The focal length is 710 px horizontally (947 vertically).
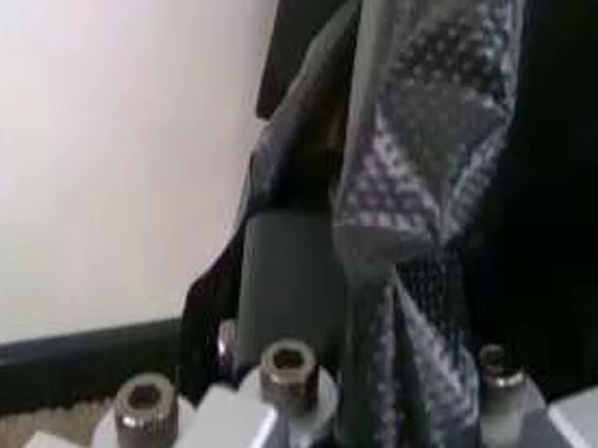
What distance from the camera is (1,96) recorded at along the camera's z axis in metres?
0.351

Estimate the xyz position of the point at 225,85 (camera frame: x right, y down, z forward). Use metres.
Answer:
(-0.040, -0.058, 0.393)

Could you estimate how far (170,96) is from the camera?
384 mm

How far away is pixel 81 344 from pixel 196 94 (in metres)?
0.165

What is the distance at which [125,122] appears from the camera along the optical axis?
1.261 ft

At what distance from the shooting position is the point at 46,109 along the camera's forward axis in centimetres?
36.4

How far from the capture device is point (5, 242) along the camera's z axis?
40.3 cm

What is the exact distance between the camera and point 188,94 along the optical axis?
15.23 inches

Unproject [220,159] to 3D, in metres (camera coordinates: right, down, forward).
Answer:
(-0.046, -0.029, 0.422)

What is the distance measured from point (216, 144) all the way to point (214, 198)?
3.4 centimetres

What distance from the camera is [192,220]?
0.443m

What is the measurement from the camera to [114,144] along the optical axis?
1.279ft

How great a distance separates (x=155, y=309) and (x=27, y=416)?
0.105m

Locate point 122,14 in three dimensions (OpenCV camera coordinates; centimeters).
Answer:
(-8.7, -7.8, 34.6)

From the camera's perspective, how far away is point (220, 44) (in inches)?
14.79
